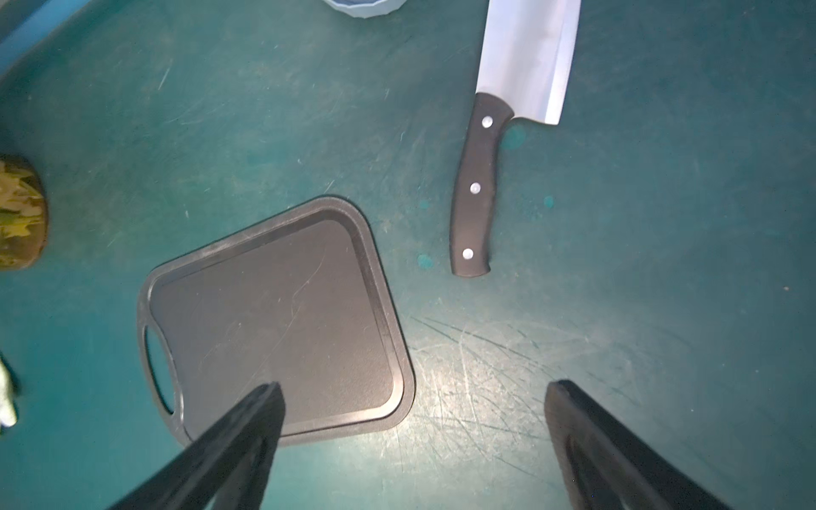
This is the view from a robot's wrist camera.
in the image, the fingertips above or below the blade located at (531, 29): below
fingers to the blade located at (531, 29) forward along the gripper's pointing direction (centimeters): 19.9
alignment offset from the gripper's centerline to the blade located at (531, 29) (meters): right: 0.088, up: 0.130
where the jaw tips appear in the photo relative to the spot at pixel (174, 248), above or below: below
